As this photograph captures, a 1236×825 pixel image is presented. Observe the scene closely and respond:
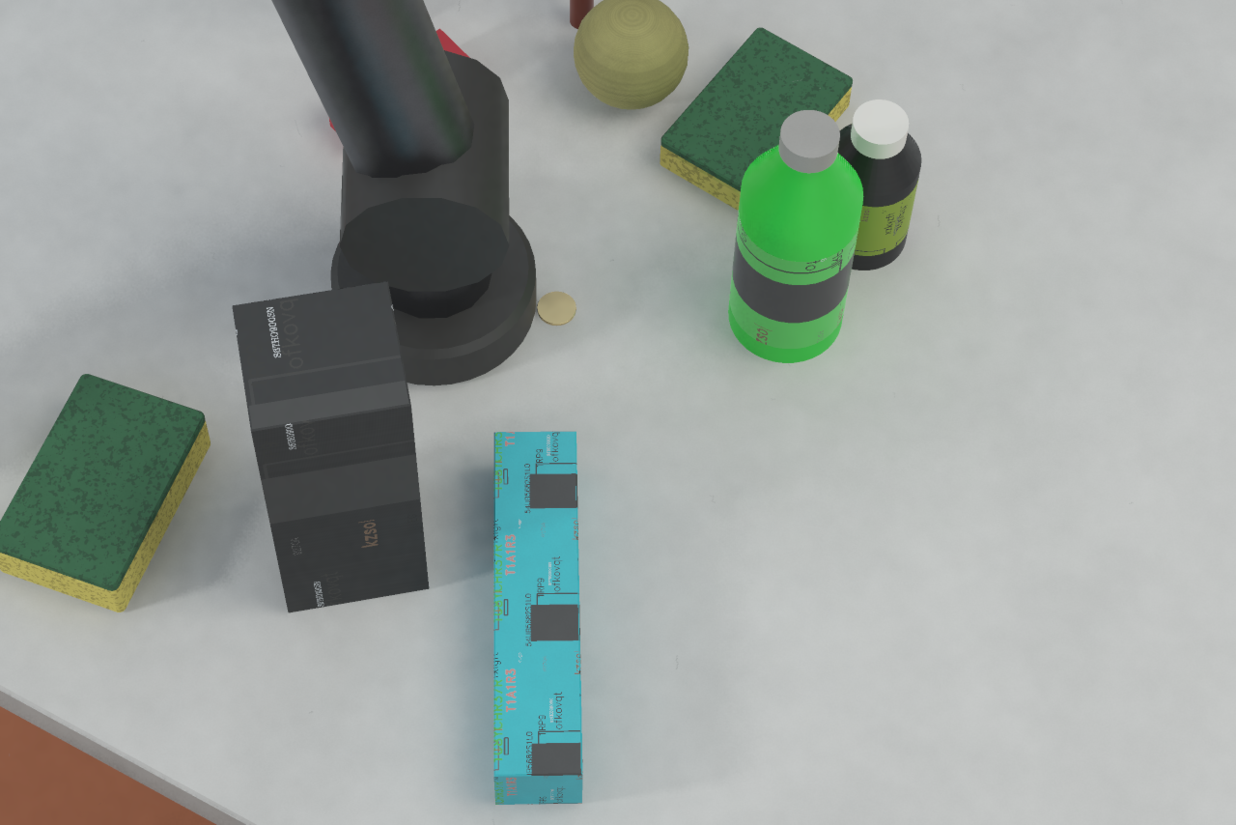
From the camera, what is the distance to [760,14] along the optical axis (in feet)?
5.094

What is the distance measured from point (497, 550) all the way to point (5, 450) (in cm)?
28.1

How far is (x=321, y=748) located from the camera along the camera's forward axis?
51.41 inches

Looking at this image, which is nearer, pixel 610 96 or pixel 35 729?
pixel 610 96

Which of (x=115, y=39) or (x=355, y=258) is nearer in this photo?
(x=355, y=258)

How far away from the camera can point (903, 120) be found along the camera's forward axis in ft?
4.539

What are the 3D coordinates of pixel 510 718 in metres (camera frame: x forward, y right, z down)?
(1.275, -0.053, 0.151)

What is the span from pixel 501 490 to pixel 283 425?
0.186 meters

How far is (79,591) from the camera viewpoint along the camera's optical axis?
1335mm

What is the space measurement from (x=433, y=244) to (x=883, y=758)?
1.136 ft

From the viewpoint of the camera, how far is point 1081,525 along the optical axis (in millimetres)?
1379

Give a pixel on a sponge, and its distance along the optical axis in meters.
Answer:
[102, 492], 1.342 meters

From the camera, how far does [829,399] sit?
1.416 meters

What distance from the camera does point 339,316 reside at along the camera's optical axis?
121.3cm

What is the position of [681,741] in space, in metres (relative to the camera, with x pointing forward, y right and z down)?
(1.312, 0.032, 0.167)

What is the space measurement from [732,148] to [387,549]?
32.9 centimetres

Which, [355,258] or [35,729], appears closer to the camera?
[355,258]

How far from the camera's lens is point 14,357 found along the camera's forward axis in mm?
1420
